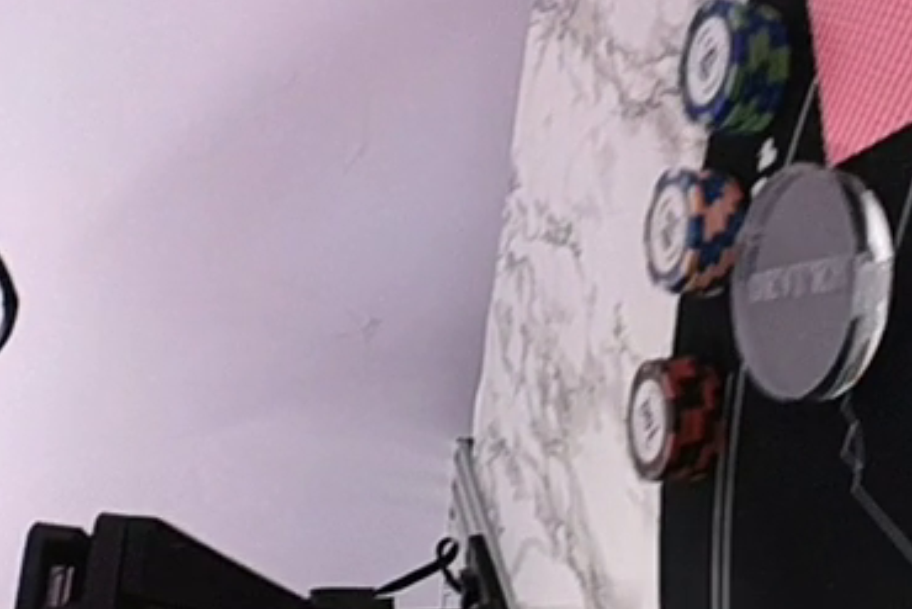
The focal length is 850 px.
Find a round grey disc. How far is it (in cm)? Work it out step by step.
Location: (807, 267)
Opposite edges: (808, 166), (808, 395)
Size in the image = 395 - 166 = 229 px
Real size ≈ 5.6 cm
Depth = focal length × real size / size in the image = 850 × 5.6 / 229 = 20.8 cm
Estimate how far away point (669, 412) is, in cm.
25.8
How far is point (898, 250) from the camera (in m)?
0.179
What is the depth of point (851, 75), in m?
0.192
